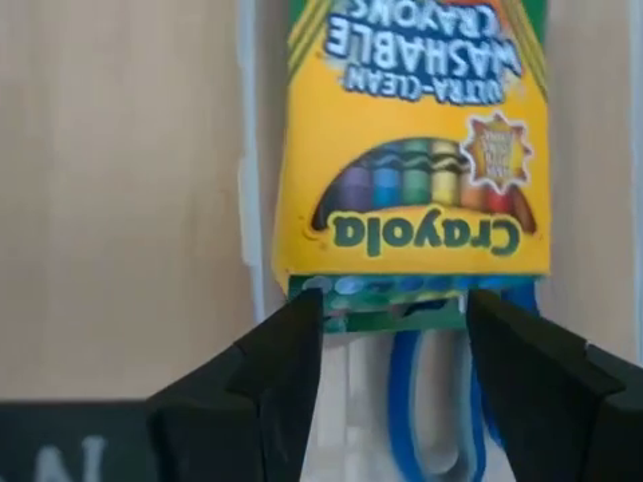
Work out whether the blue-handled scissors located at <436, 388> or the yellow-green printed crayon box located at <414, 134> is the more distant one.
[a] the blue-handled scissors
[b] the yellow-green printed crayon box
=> a
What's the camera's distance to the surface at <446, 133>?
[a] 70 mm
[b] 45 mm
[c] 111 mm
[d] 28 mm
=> c
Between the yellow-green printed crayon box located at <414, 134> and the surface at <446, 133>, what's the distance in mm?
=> 9 mm
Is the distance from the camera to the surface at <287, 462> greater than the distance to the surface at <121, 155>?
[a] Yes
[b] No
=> b
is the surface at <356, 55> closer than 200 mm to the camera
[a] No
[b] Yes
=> b
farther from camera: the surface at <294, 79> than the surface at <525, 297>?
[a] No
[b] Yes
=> a
